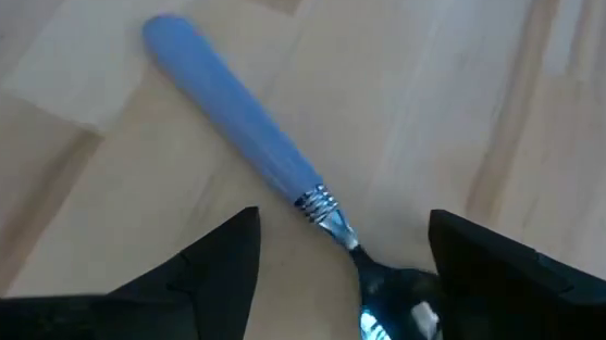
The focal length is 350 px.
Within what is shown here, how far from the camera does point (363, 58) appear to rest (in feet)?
0.417

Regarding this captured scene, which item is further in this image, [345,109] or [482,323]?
[345,109]

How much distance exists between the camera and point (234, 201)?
4.52 inches

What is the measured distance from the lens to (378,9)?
132 millimetres

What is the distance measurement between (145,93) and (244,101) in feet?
0.120

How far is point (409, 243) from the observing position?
0.111m

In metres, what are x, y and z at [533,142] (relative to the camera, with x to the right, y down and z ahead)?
(0.081, -0.010, 0.118)

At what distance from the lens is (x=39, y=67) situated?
12.7 cm

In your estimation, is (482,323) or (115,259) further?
(115,259)

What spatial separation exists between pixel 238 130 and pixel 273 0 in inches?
2.23

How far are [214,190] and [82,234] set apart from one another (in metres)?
0.043

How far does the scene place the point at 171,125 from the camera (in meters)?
0.121

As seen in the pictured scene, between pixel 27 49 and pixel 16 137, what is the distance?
0.034 metres

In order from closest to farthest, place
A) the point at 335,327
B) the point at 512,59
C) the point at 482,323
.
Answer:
the point at 482,323, the point at 335,327, the point at 512,59

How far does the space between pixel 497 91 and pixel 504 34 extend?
0.025m

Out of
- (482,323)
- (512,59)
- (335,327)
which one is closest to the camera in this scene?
(482,323)

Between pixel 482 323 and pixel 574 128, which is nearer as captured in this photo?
pixel 482 323

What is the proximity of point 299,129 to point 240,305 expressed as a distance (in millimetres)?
60

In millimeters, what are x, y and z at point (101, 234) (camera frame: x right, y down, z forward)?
(-63, 20, 113)

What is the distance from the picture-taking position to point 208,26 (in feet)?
0.430

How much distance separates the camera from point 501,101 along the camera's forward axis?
12.2 centimetres

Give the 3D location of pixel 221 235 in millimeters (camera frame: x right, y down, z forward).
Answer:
(-19, 15, 83)

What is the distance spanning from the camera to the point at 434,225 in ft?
0.322
